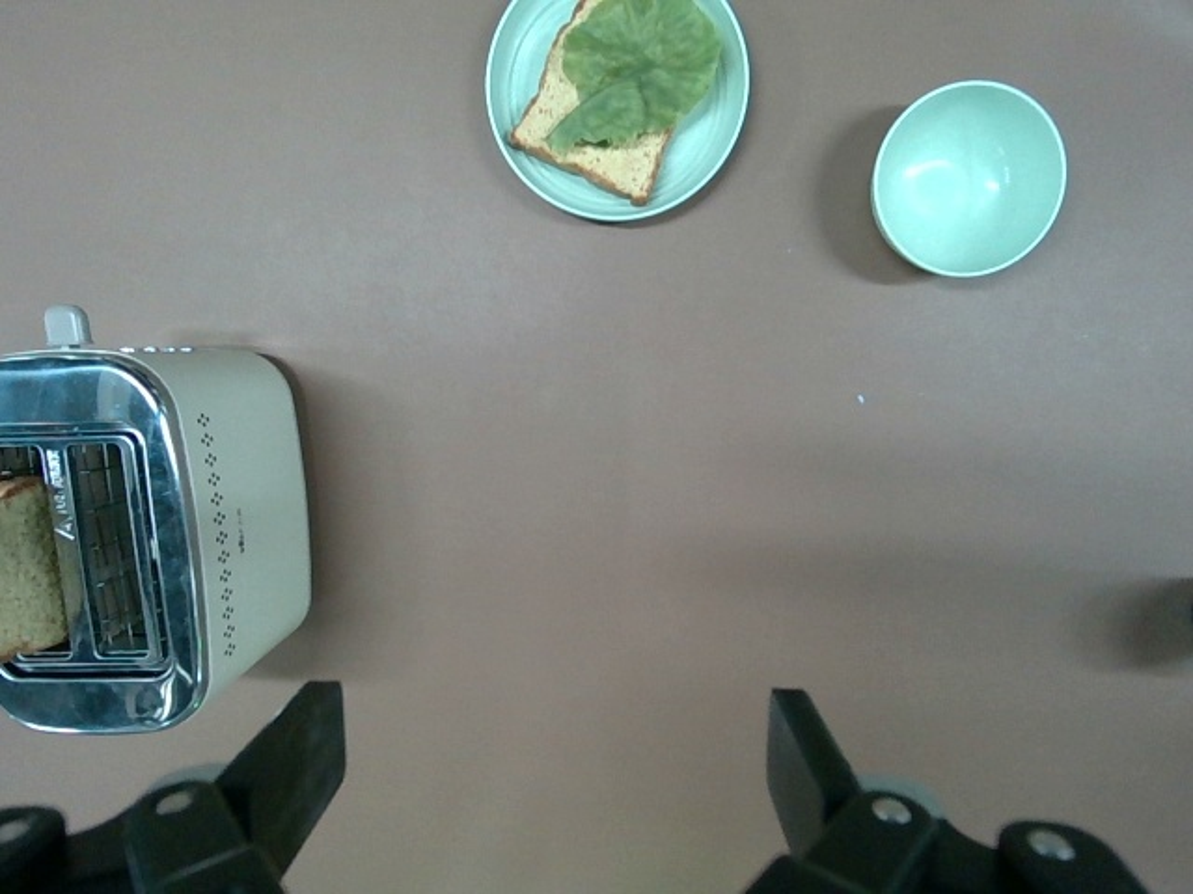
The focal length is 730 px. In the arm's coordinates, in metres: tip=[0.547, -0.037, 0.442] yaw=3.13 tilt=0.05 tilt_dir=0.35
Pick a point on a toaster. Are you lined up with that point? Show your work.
Toaster: at (163, 451)
Going straight down, the gripper lands at: (616, 472)
Error right in the picture: about -0.273 m
Error up in the picture: about 0.039 m
Picture right, in the arm's axes = (cos(yaw), sin(yaw)) = (cos(3.13), sin(3.13)) = (-1.000, 0.012)
Picture up, in the arm's axes = (-sin(yaw), cos(yaw)) = (-0.012, -1.000)
Move = error right * picture right + error up * picture up = -0.273 * (-1.000, 0.012) + 0.039 * (-0.012, -1.000) = (0.273, -0.042) m
Goal = tip + move = (0.547, -0.037) + (0.273, -0.042) = (0.820, -0.079) m
Distance to move = sqrt(0.273^2 + (-0.042)^2) = 0.276 m
Lined up (within 0.02 m)? 0.276 >= 0.02, so no
